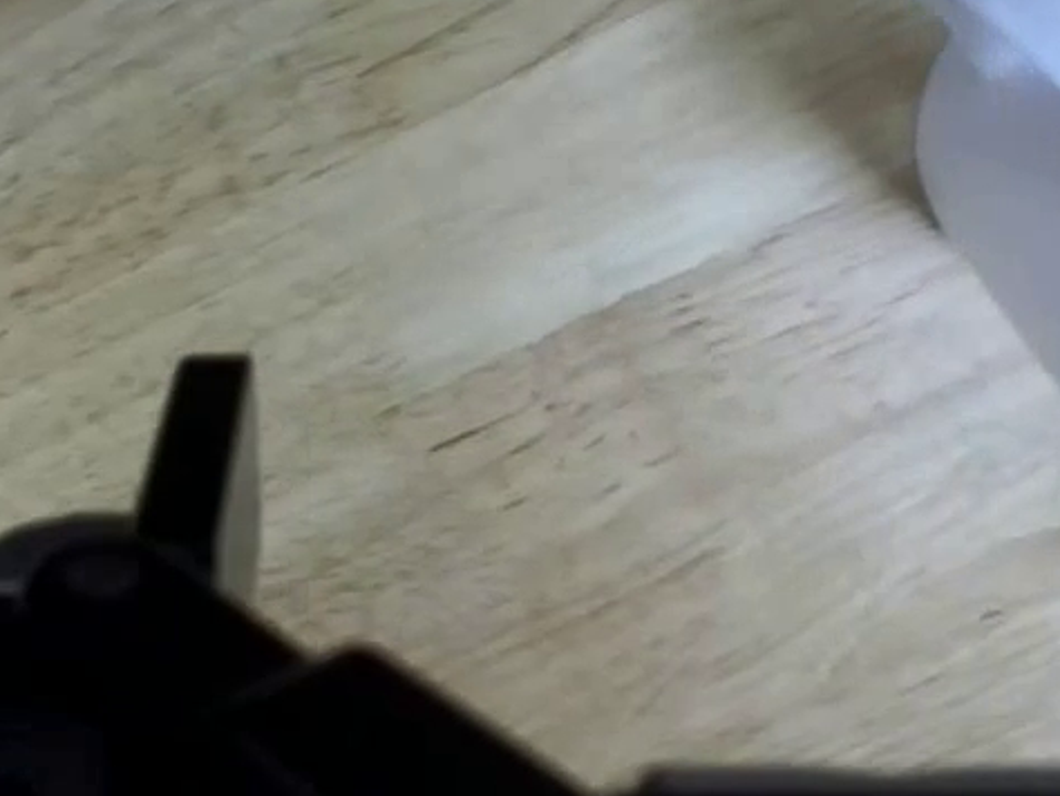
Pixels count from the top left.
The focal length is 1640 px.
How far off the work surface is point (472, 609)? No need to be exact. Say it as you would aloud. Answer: Zero millimetres.
